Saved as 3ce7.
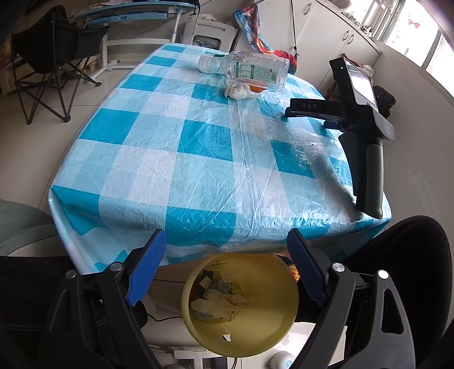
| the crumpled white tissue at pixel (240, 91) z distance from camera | 9.6 in |
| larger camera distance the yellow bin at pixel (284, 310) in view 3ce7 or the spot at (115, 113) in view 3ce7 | the yellow bin at pixel (284, 310) in view 3ce7 |
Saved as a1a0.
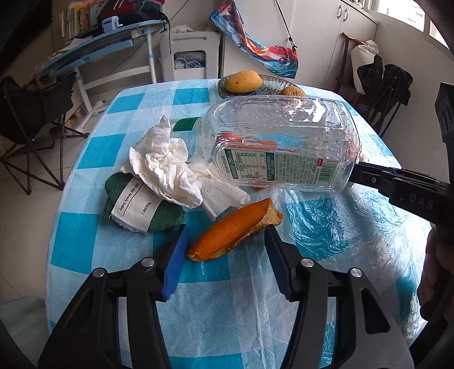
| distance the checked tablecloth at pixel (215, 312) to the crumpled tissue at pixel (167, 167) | 4.0 in |
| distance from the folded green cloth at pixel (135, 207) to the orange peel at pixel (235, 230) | 2.8 in |
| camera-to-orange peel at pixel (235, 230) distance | 4.5 in |
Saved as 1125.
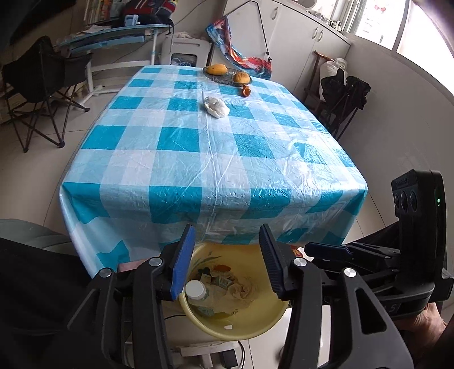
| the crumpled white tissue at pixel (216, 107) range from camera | 11.1 in |
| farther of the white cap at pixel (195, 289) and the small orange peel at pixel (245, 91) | the small orange peel |
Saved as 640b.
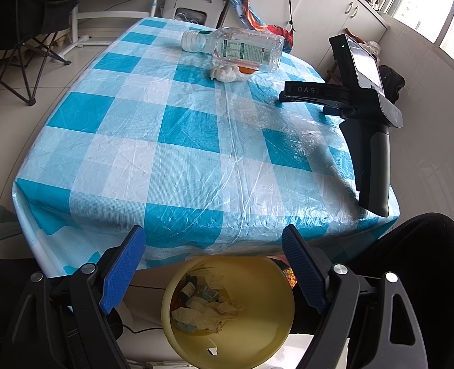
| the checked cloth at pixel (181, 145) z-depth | 6.5 in |
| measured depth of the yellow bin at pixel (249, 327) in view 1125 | 10.3 in |
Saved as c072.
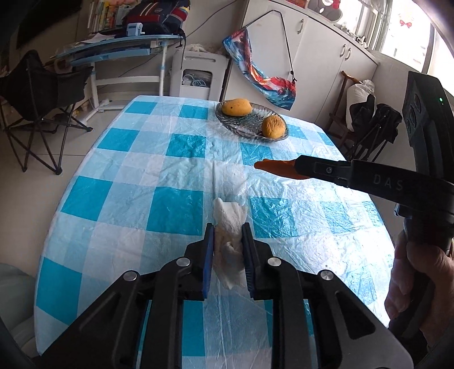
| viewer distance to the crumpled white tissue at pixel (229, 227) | 4.8 in |
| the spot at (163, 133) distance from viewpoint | 10.2 in |
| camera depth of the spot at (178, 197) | 7.3 in |
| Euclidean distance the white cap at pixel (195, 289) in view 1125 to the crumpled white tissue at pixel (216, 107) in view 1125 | 13.4 in |
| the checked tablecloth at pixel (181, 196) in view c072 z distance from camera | 7.4 in |
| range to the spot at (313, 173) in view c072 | 5.2 in |
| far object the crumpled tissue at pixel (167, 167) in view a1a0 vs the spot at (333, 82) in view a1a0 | the spot at (333, 82) in view a1a0 |
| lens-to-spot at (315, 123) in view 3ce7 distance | 11.9 in |
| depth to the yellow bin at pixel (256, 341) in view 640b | 11.7 in |
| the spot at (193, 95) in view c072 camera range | 42.9 in |
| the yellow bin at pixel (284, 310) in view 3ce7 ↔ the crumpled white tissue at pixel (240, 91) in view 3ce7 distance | 16.3 in |
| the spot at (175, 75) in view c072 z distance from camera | 37.5 in |
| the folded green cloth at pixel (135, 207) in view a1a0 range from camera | 4.3 in |
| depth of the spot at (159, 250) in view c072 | 5.6 in |
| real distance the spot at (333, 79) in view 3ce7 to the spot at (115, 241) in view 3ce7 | 68.3 in |
